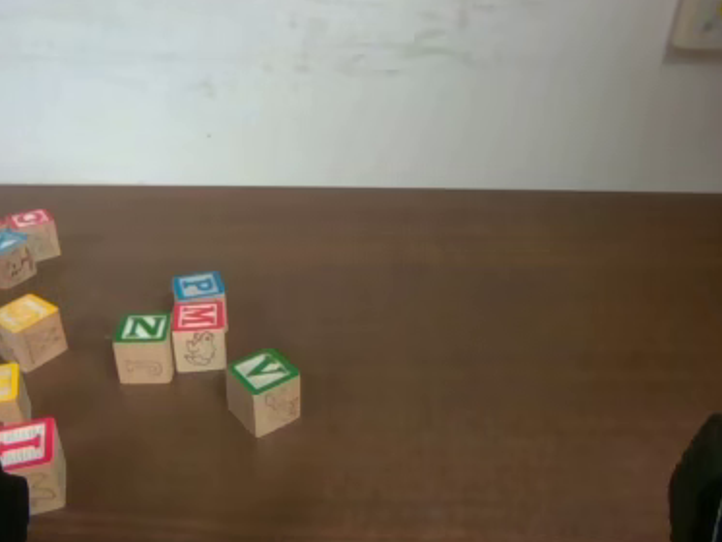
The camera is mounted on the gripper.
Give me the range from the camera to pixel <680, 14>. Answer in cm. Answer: 57.4 centimeters
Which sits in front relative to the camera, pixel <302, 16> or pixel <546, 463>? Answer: pixel <546, 463>
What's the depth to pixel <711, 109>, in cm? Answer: 62.3 centimeters
